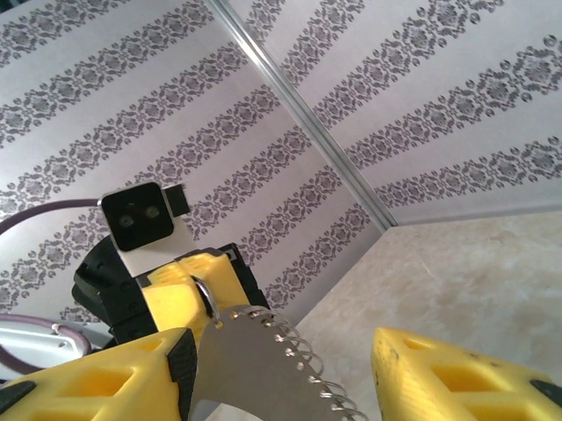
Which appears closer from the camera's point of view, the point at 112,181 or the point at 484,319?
the point at 484,319

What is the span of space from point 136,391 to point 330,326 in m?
0.69

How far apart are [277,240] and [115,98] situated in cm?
50.6

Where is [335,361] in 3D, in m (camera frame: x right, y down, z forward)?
(0.094, 0.254, 0.592)

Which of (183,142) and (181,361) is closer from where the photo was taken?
(181,361)

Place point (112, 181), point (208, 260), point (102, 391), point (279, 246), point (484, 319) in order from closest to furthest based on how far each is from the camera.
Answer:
point (102, 391) < point (208, 260) < point (484, 319) < point (112, 181) < point (279, 246)

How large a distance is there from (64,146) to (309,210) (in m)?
0.59

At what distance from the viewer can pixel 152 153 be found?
803 millimetres

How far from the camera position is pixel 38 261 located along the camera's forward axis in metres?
0.71

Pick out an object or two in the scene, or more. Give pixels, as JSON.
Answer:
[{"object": "keyring", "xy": [255, 368]}]

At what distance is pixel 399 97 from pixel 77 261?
0.75 meters

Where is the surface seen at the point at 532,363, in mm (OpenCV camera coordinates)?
(263, 156, 357)

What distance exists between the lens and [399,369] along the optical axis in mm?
72

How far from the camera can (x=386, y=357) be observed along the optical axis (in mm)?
81

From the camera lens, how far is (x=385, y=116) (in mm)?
727

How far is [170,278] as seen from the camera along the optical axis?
0.19m

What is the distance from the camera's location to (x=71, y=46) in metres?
0.77

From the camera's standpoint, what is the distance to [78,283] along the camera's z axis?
299 mm
